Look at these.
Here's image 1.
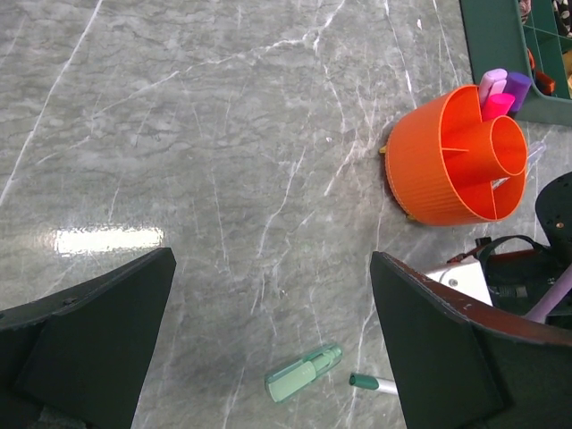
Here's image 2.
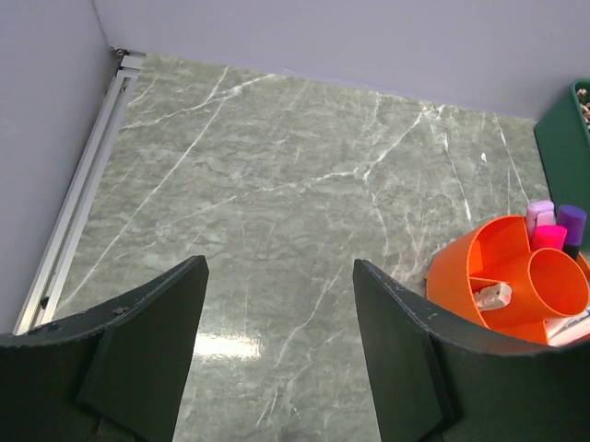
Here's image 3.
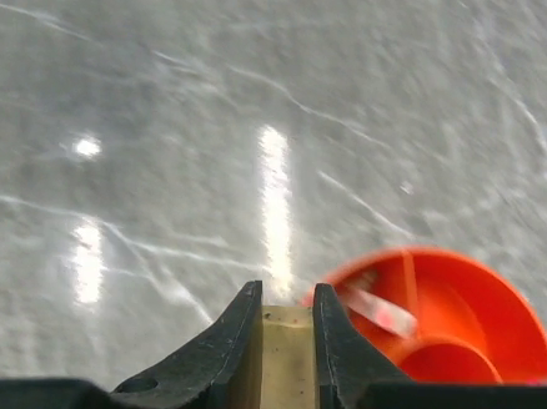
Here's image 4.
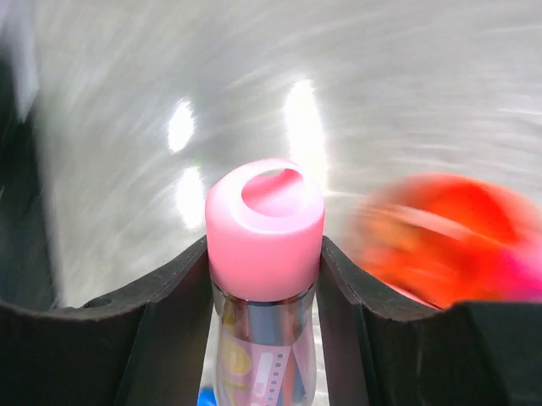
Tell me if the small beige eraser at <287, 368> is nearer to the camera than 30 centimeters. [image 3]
Yes.
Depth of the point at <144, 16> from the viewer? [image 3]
Looks like 38.2 centimeters.
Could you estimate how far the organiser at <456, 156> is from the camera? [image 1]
36.8 centimeters or so.
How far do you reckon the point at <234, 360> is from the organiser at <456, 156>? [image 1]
approx 30.5 centimeters
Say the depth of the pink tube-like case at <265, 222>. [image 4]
I'd say 10.4 centimeters.
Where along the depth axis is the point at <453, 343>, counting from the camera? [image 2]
Roughly 6.2 centimeters.
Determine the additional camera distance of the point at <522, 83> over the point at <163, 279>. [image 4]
Depth difference is 27.3 centimeters.
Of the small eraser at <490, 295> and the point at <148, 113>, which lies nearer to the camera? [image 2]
The small eraser at <490, 295> is nearer.
